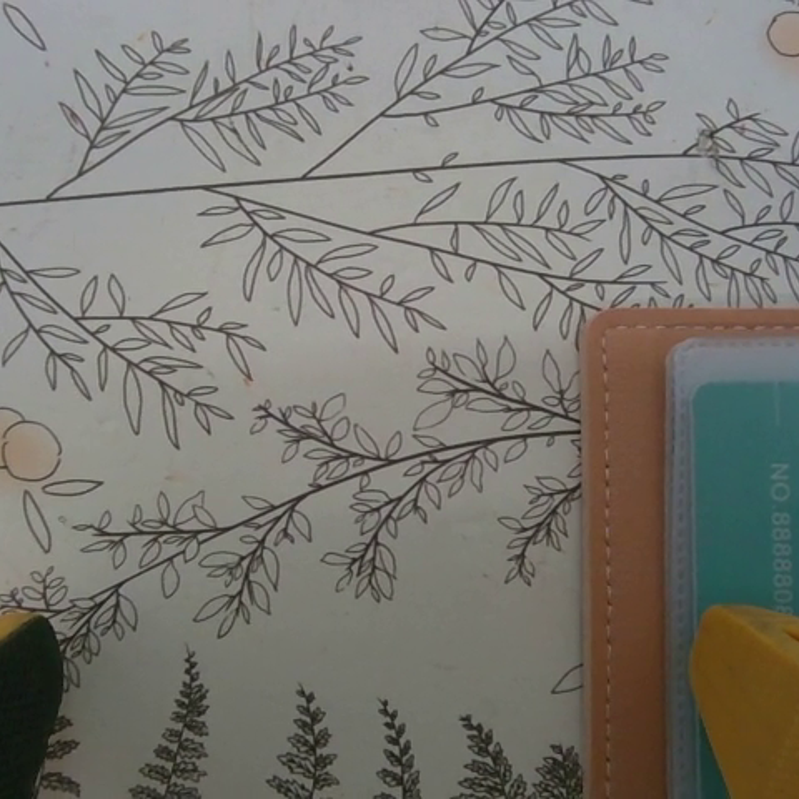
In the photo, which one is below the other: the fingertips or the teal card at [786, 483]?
the fingertips

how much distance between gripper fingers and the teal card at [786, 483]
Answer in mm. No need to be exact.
66mm

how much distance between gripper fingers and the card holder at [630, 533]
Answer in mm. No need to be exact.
44mm

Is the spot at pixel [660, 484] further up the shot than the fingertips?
yes

